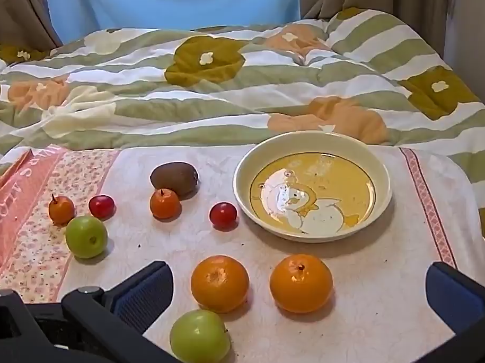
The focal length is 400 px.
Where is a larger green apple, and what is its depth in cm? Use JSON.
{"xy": [199, 339], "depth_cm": 32.2}
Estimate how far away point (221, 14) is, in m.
1.61
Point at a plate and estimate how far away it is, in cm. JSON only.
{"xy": [310, 187], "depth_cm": 52.7}
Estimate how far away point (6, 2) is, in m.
1.27
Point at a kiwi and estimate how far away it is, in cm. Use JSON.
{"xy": [178, 177], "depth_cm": 50.6}
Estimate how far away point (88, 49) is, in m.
1.33
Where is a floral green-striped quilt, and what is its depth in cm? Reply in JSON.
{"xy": [358, 74], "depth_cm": 107.1}
